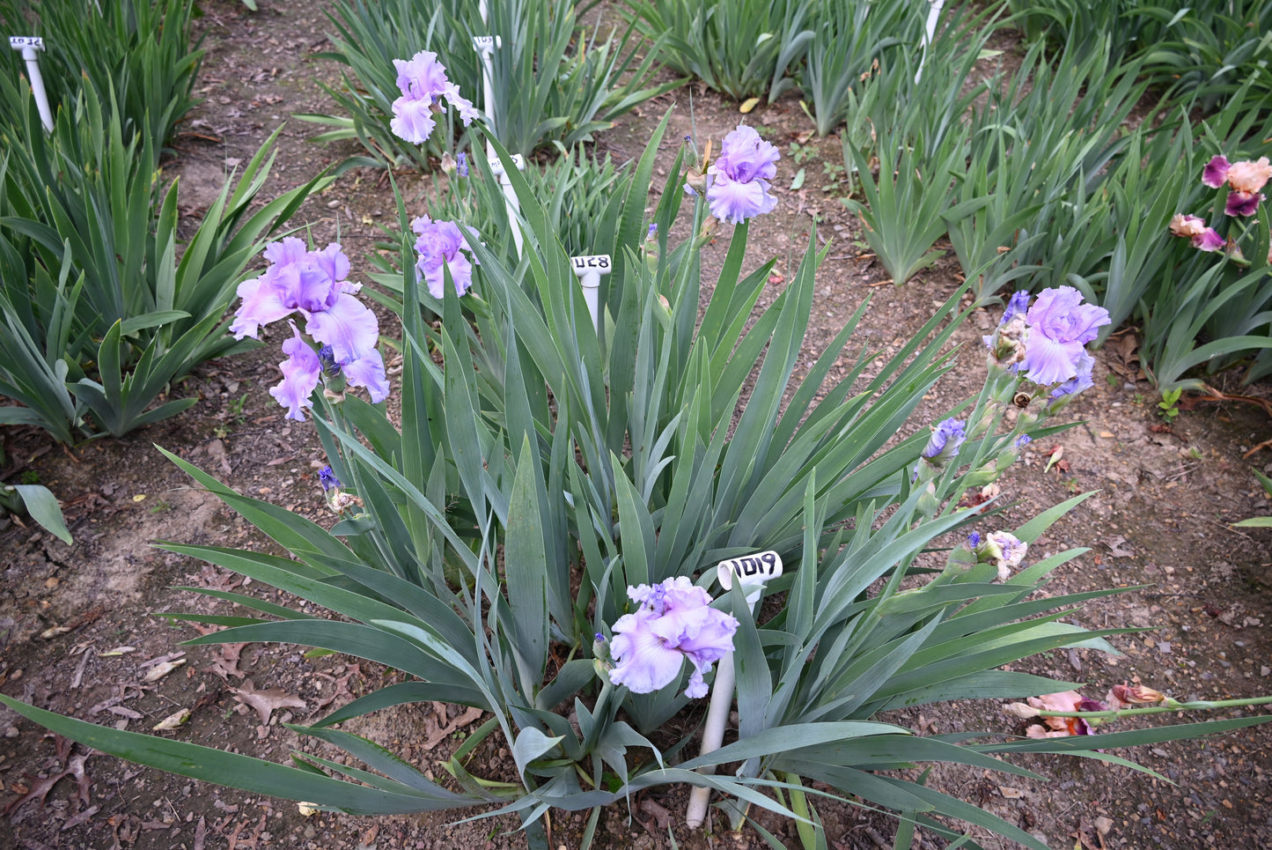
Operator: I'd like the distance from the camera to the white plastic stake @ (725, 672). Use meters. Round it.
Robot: Approximately 0.84 m.
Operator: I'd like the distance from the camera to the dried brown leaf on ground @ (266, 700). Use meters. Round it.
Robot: Approximately 1.12 m.
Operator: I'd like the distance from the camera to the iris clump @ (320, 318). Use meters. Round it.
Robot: Approximately 0.72 m.
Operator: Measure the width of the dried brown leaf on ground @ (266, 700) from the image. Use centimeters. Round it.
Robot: Approximately 4 cm.
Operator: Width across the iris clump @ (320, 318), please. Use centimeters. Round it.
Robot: Approximately 16 cm.
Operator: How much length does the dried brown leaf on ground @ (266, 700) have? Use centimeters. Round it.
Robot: Approximately 10 cm.
